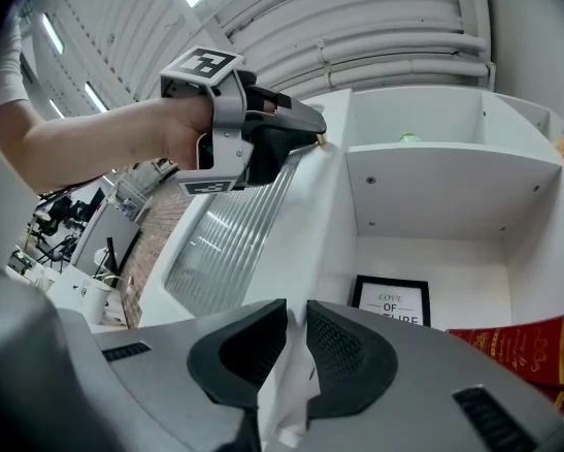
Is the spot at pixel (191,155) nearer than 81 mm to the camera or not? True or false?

false

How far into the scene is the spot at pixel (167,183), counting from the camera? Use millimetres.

~2440 mm

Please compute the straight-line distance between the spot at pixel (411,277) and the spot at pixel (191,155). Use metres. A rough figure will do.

~0.41 m

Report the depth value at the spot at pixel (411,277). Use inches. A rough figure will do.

~10 in

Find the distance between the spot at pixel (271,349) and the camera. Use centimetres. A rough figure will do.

~9 cm

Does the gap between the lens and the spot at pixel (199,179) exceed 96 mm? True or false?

true

